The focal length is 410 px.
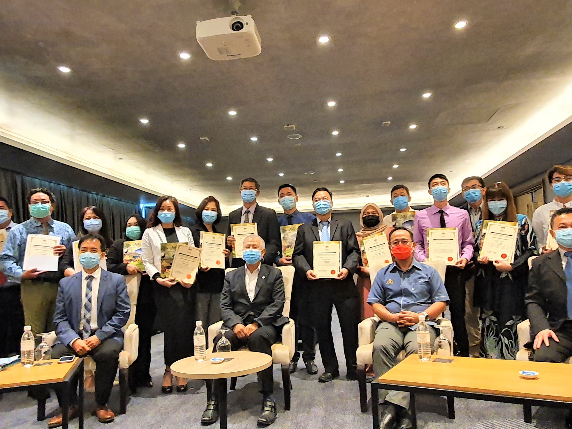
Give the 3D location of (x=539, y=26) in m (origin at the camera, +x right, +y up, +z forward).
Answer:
(2.51, 1.84, 3.99)

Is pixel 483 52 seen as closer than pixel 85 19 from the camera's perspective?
No

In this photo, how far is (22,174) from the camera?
8.06 metres

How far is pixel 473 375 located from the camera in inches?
74.6

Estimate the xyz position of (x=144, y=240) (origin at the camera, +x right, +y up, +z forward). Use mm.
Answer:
(-1422, -276, 4171)

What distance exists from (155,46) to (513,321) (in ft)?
14.1

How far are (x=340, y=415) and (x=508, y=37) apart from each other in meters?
4.03

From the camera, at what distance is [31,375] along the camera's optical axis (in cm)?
235

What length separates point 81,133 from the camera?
692 centimetres

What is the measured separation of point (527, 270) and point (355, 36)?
2.76 m

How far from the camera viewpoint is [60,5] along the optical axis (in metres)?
3.56

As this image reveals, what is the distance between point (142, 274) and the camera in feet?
13.2

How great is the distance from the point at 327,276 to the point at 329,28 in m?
2.39

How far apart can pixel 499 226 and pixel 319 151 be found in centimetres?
515

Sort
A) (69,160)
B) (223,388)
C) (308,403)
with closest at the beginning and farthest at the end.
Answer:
1. (223,388)
2. (308,403)
3. (69,160)

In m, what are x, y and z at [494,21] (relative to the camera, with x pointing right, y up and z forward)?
(2.01, 1.84, 3.91)

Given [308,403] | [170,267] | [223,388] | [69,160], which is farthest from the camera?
[69,160]

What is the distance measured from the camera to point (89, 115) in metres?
6.11

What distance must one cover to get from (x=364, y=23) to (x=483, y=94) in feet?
8.72

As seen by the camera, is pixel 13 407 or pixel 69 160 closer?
pixel 13 407

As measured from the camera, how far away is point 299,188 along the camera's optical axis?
39.2 feet

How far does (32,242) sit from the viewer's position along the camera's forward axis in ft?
12.3
